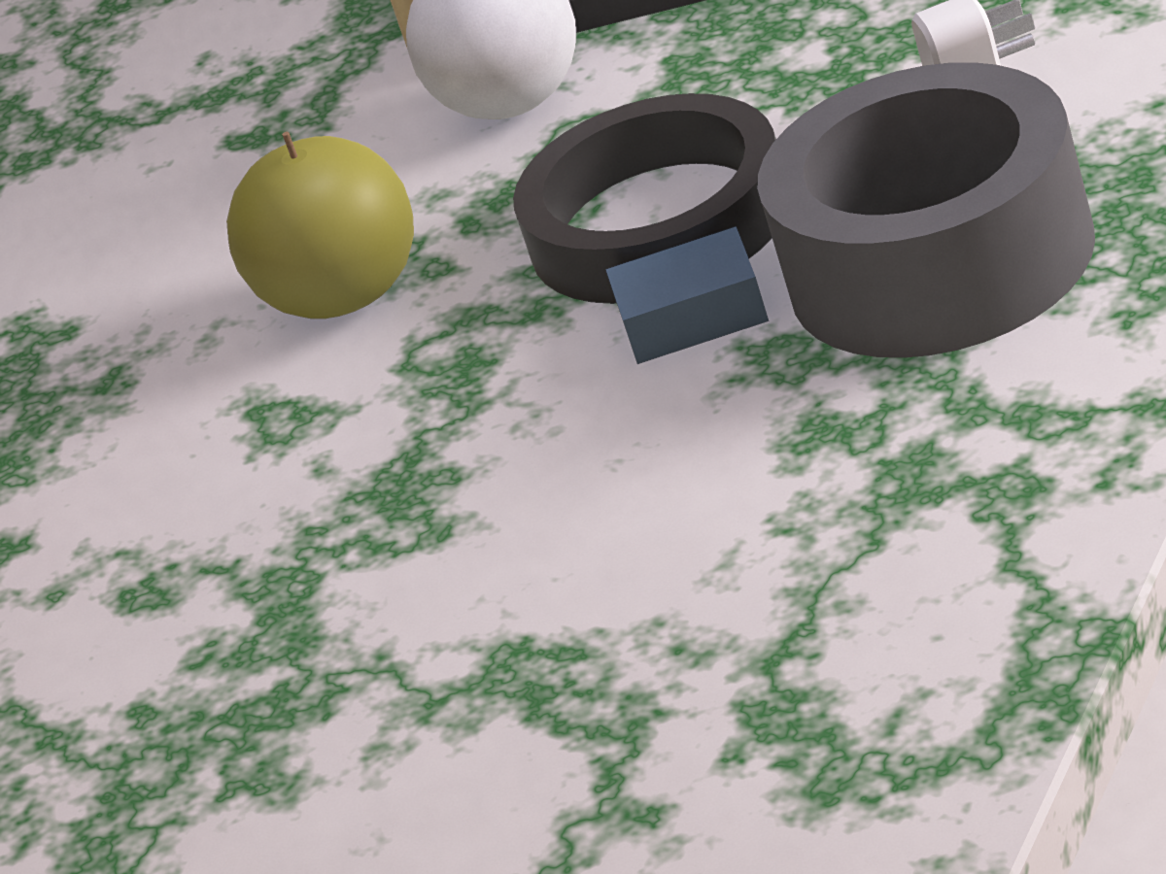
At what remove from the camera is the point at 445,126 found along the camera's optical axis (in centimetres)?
164.2

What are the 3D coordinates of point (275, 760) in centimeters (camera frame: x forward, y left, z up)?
(134.8, 9.8, -10.4)

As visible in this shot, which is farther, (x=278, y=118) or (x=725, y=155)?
(x=278, y=118)

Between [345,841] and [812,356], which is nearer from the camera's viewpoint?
[345,841]

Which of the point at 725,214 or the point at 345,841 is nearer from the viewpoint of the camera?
the point at 345,841

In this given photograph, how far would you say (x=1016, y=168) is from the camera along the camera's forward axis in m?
1.42

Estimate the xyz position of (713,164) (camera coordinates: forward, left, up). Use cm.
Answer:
(156.5, -4.8, 10.1)

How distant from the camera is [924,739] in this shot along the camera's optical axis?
126.9cm

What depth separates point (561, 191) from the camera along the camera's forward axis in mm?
1554

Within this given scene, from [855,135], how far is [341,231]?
188 mm

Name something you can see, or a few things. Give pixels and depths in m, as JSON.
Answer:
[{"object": "plug", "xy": [971, 32], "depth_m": 1.527}]

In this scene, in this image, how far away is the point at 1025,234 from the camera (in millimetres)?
1413

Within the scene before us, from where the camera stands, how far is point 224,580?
143.6cm

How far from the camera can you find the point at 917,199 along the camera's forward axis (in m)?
1.50

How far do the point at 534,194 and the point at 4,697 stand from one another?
0.28 meters

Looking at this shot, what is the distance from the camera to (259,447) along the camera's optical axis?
1.50m

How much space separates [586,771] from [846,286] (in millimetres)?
215

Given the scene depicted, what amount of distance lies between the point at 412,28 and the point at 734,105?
0.457ft
